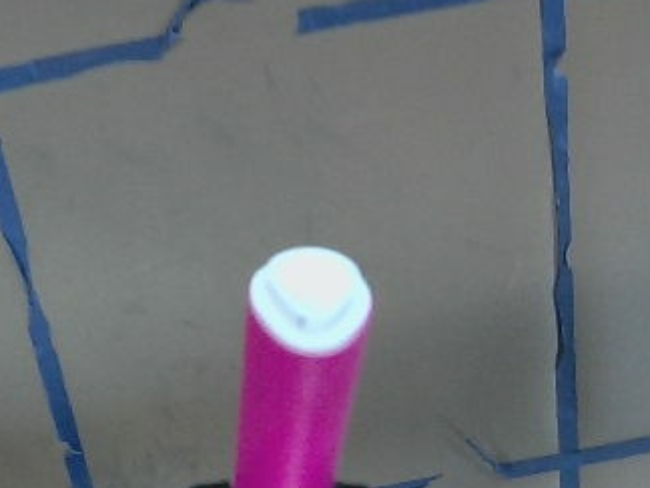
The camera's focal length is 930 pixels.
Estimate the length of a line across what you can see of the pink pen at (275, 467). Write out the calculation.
Physical span ~ 1.4 cm
Opposite edges: (238, 465), (334, 472)
Span in pixels = sqrt((334 - 238)**2 + (472 - 465)**2) = 96 px
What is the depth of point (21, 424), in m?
0.435
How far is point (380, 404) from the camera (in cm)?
44.3
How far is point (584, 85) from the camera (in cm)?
39.3
